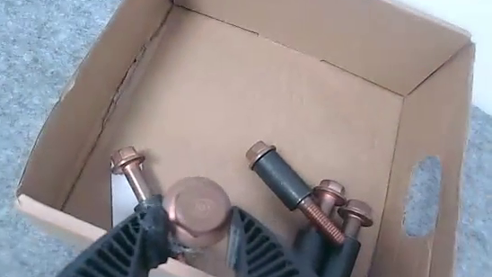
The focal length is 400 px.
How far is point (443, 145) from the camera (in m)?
0.24
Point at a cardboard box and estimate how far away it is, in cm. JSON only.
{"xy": [233, 45], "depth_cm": 29.7}
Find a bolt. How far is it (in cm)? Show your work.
Location: (126, 159)
Edges: (116, 150), (149, 188)
Span in pixels = √((149 - 116)² + (188 - 150)²) = 50 px
True span ≈ 3.0 cm
Distance from the camera = focal length × true span / span in pixels = 400 × 3.0 / 50 = 24.0 cm
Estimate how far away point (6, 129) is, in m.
0.25
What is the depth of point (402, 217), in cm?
24.4
